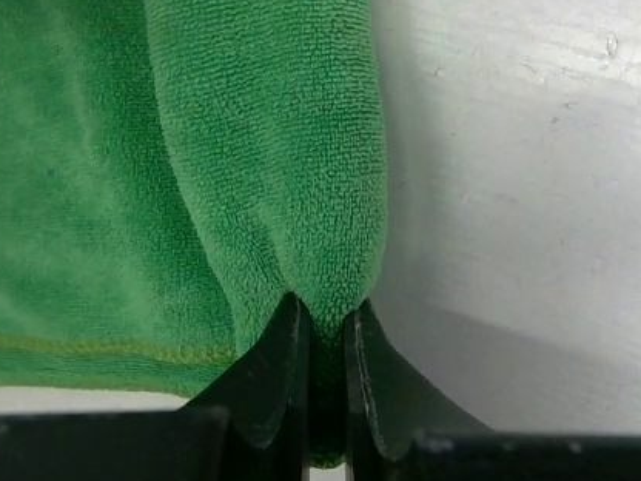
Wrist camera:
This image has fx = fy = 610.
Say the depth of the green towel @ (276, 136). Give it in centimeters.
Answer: About 13.4 centimeters from the camera.
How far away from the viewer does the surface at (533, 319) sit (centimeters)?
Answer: Approximately 14.5 centimeters.
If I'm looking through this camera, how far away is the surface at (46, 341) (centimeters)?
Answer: Approximately 18.9 centimeters.
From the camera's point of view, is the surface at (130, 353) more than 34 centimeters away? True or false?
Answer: false
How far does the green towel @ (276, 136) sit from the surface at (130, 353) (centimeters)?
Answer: About 8.5 centimeters apart.
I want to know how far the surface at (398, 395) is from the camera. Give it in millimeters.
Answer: It's 86 millimeters away.
